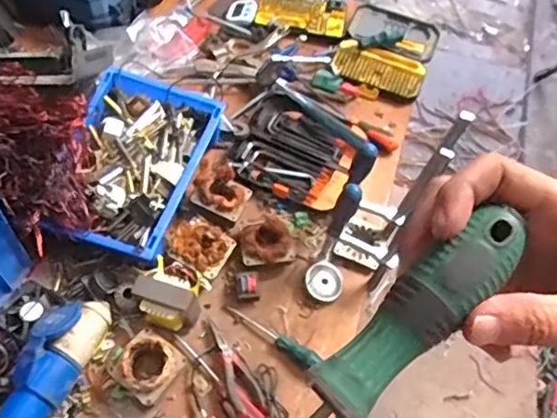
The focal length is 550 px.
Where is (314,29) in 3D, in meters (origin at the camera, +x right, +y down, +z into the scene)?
(0.077, -0.391, 1.203)

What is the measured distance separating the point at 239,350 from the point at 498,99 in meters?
1.904

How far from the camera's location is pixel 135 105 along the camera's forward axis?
91.9cm

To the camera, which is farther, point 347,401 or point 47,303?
point 47,303

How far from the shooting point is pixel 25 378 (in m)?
0.690

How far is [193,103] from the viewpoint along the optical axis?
37.33 inches

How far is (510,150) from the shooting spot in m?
2.162

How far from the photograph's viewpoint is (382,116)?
43.16 inches

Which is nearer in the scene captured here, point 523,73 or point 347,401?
point 347,401

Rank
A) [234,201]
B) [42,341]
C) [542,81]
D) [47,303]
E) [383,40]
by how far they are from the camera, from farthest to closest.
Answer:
1. [542,81]
2. [383,40]
3. [234,201]
4. [47,303]
5. [42,341]

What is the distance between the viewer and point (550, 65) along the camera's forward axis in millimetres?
2491

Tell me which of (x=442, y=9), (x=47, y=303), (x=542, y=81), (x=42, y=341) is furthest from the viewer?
(x=442, y=9)

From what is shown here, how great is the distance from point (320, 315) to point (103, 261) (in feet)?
1.137

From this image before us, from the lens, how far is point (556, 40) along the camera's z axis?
254.5 cm

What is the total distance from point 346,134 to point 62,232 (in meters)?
0.518

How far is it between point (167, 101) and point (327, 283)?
0.410 m

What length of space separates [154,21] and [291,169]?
402 mm

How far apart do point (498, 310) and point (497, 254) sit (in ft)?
0.072

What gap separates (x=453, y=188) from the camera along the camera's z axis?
22.9 cm

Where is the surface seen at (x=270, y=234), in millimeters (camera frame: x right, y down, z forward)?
(-13, 41, 888)

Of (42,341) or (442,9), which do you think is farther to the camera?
(442,9)

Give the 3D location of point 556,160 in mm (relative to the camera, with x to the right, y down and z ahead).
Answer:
(1034, -182, 2095)

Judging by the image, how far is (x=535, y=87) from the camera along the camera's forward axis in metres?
2.381
